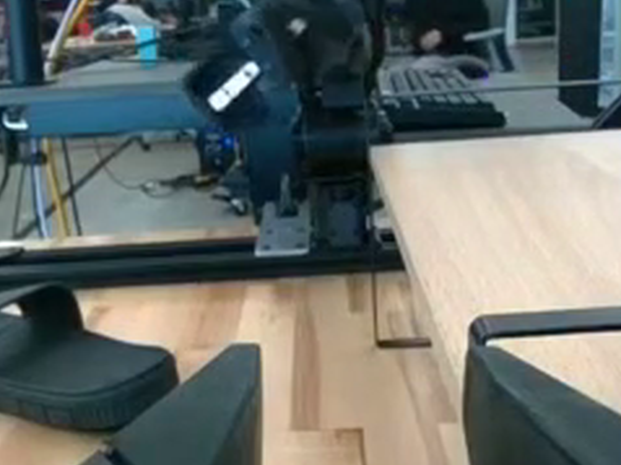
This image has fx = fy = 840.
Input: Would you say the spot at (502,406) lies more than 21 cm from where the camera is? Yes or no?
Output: No
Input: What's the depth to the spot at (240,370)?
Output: 9.6 cm
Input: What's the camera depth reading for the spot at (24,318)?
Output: 53.2 cm
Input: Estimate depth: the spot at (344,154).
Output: 68.0 cm
